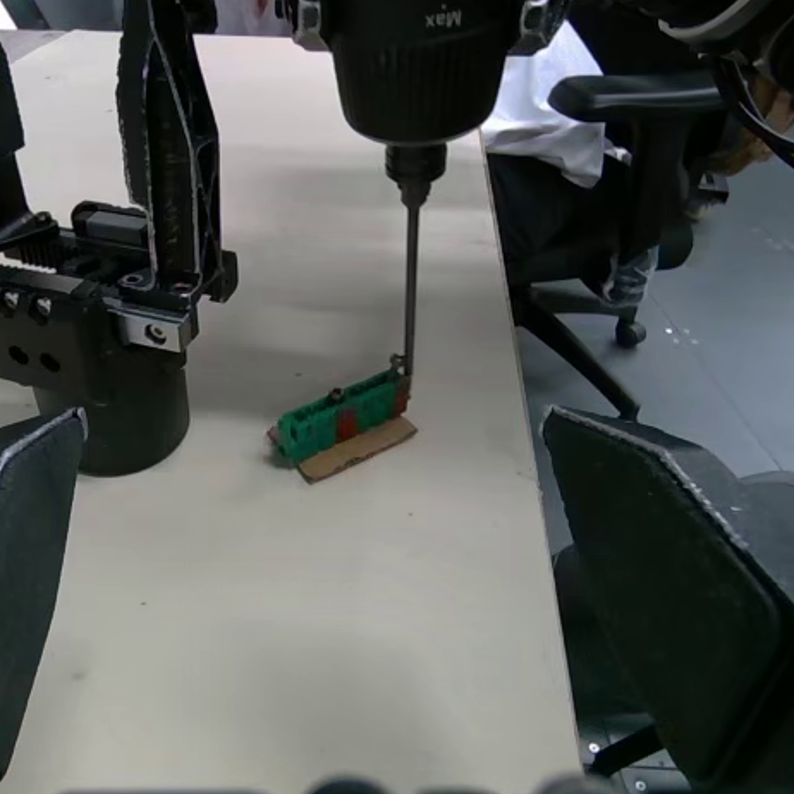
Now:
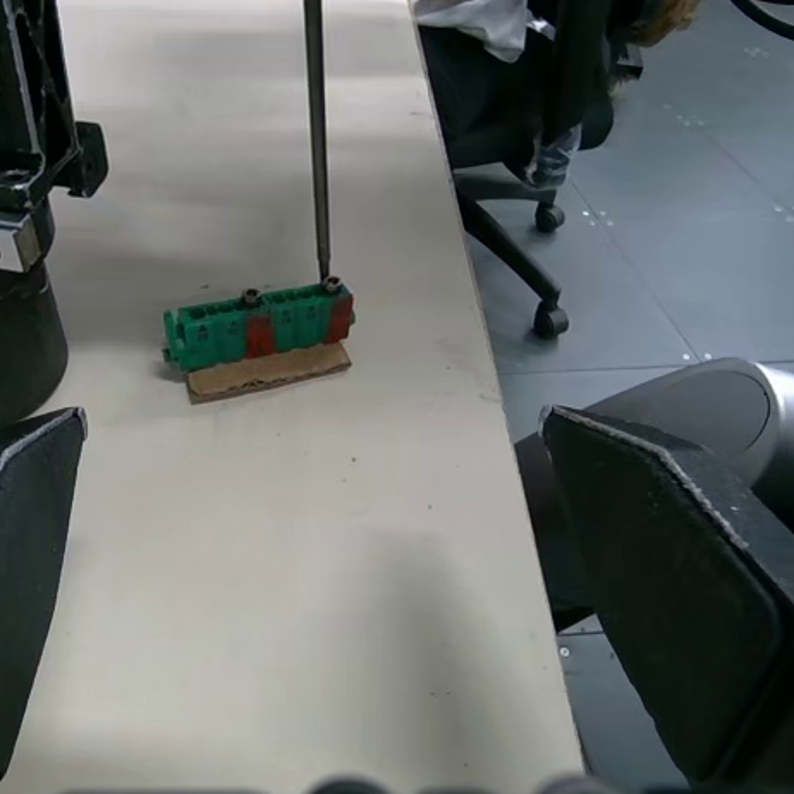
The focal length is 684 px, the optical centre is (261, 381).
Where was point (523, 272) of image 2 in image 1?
[601, 385]
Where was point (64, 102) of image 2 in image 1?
[216, 240]
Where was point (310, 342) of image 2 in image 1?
[380, 420]
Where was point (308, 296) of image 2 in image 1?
[379, 384]
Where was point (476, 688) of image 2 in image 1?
[497, 691]
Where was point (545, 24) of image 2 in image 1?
[625, 152]
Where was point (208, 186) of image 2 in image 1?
[304, 295]
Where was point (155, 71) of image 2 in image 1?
[264, 199]
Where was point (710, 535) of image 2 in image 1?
on the gripper
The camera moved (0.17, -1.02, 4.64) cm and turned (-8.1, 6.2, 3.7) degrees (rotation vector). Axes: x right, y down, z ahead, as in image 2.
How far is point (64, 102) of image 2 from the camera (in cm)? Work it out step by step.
In image 1: (216, 240)
Lens distortion: small
Corrected for the turn = (216, 240) rotated by (8.1, -6.2, -3.7) degrees = (125, 139)
Disparity in x = 125 - 64 = 61 px
Pixels from centre = 125 - 261 = -136 px
Depth = (focal length * move right - pixels from centre * move ahead) / disparity = (684 * 0.17 - (-136) * 4.64) / 61 = (116.28 - (-631.04)) / 61 = 747.32 / 61 = 12.3 cm
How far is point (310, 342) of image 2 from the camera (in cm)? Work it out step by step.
In image 1: (380, 420)
Lens distortion: small
Corrected for the turn = (380, 420) rotated by (8.1, -6.2, -3.7) degrees = (304, 318)
Disparity in y = 318 - 342 = -24 px
Pixels from centre = 318 - 381 = -63 px
Depth = (focal length * move down - pixels from centre * move ahead) / disparity = (684 * (-1.02) - (-63) * 4.64) / (-24) = (-697.68 - (-292.32)) / (-24) = -405.36 / (-24) = 16.9 cm
